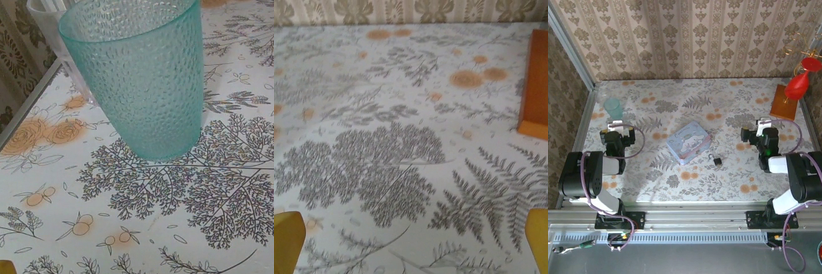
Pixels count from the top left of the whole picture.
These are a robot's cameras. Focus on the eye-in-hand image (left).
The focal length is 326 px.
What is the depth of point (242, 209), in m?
0.188
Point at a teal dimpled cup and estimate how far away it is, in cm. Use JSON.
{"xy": [137, 63], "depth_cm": 15.7}
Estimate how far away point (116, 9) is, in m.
0.201
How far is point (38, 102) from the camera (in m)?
0.309
